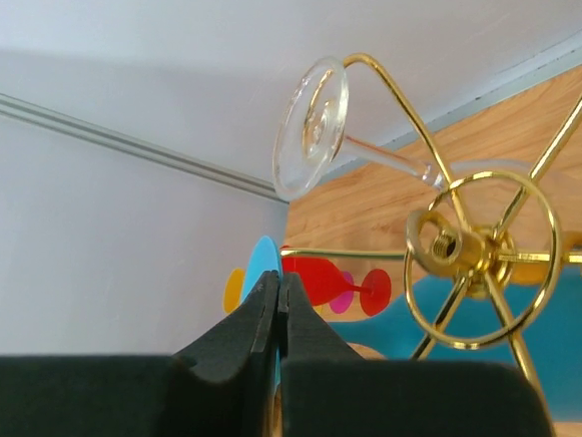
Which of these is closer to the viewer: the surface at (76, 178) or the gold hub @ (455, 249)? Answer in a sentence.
Between the surface at (76, 178) and the gold hub @ (455, 249), the one more in the foreground is the gold hub @ (455, 249).
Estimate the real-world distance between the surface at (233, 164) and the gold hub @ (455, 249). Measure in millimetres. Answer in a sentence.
The distance from the surface at (233, 164) to the gold hub @ (455, 249) is 882mm.
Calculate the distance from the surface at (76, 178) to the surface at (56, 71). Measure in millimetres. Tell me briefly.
Straight-line distance, the surface at (76, 178) to the surface at (56, 71): 234mm.
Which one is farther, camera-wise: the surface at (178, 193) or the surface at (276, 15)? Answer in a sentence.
Checking the surface at (178, 193) against the surface at (276, 15), the farther from the camera turns out to be the surface at (178, 193).
